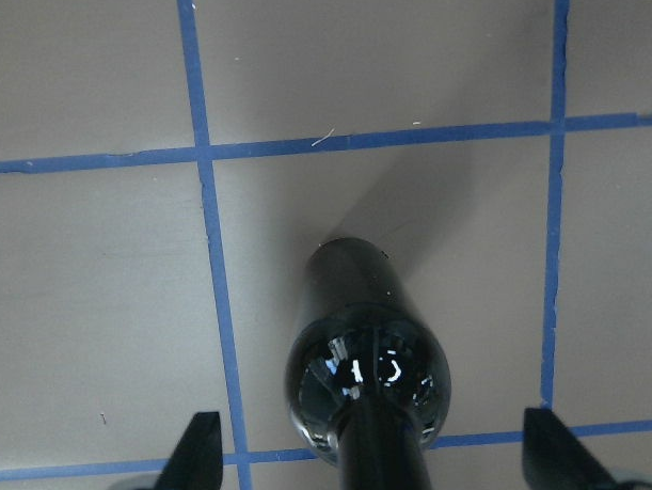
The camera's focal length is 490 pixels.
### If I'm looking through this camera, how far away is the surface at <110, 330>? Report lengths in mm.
367 millimeters.

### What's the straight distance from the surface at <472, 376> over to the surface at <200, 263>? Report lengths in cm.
22.1 centimeters.

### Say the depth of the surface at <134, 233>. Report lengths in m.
0.349 meters.

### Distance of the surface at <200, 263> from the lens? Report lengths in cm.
35.5 centimeters.

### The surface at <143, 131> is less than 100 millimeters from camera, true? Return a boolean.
False

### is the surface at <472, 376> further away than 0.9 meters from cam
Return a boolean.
False

